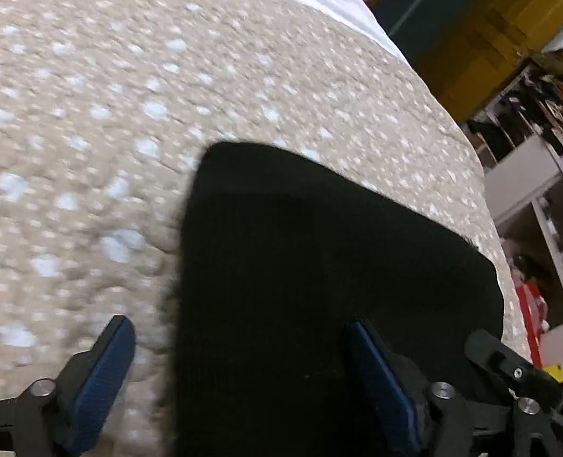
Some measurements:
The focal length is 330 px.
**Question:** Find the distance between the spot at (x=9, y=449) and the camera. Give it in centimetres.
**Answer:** 5 centimeters

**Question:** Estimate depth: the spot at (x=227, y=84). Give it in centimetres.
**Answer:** 23 centimeters

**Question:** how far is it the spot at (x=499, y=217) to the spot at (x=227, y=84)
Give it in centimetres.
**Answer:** 164 centimeters

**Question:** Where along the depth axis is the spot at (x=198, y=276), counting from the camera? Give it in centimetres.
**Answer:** 12 centimeters

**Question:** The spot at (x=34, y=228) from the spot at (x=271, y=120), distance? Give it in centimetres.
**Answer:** 18 centimeters

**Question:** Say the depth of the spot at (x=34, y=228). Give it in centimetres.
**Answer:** 11 centimeters

